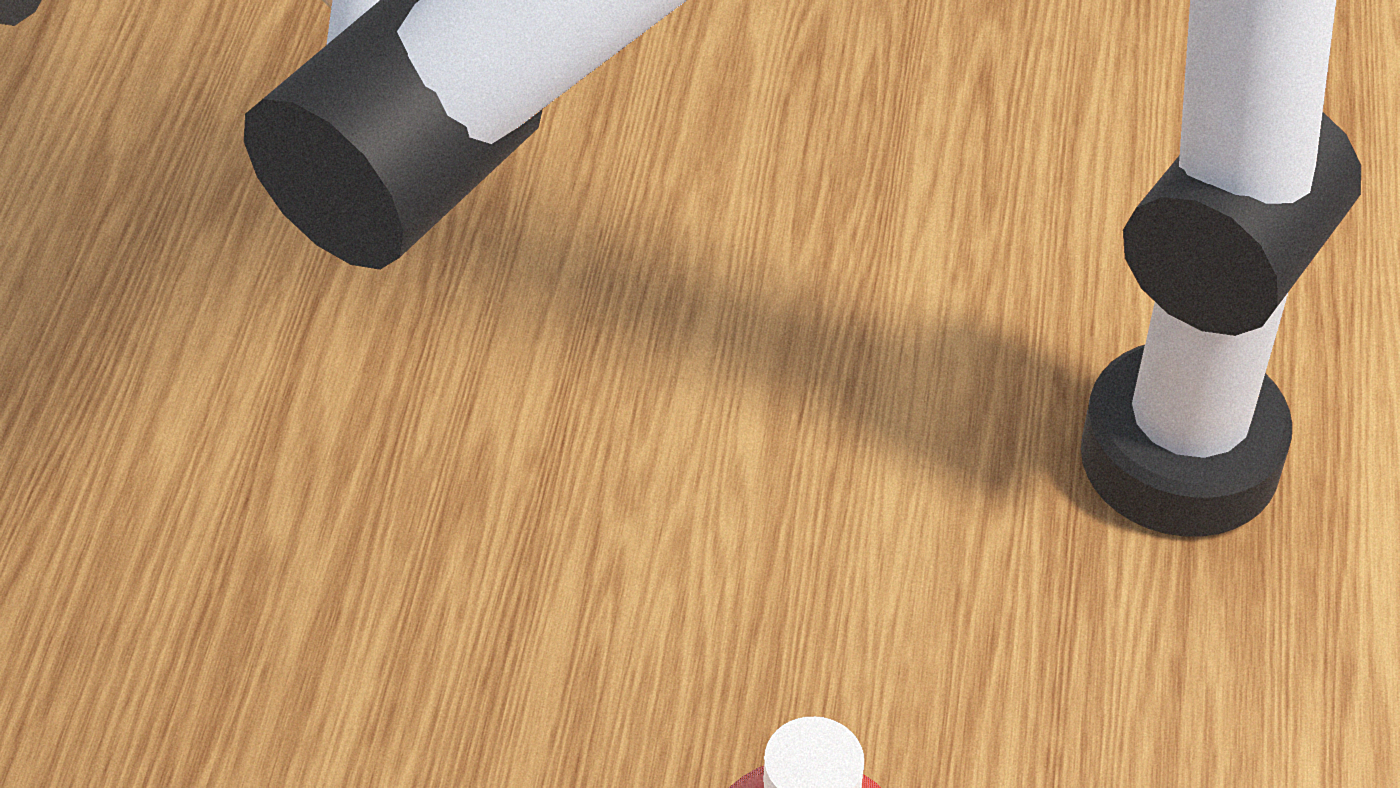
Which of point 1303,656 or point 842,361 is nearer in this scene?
point 1303,656

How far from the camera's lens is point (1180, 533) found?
1007 millimetres

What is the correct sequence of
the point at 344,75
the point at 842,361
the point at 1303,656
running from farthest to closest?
the point at 842,361 → the point at 1303,656 → the point at 344,75

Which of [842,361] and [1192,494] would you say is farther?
[842,361]

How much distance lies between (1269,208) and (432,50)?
32.4 centimetres

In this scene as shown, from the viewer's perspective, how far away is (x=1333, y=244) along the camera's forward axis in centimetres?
111.8

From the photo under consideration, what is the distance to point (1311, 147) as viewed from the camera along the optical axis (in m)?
0.875

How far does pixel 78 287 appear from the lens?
1.098 m

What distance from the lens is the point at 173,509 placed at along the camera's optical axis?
40.15 inches

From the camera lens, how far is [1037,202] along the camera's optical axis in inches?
44.64

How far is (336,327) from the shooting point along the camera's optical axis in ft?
3.555

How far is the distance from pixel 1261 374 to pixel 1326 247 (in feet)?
0.564

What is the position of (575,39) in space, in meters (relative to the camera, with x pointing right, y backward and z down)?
(-0.037, -0.732, -0.106)

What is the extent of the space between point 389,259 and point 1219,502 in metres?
0.400

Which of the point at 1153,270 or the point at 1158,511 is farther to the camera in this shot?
the point at 1158,511

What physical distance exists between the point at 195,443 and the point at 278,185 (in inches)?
12.05

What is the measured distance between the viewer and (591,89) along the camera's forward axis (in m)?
1.180

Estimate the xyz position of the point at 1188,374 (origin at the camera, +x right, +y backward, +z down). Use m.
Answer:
(0.192, -0.959, -0.008)

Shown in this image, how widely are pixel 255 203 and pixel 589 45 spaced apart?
17.06 inches

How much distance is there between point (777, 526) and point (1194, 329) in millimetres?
193

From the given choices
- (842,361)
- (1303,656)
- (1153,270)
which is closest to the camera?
(1153,270)

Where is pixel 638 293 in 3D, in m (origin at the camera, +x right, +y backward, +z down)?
(-0.028, -1.097, -0.045)

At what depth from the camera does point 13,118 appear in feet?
3.827
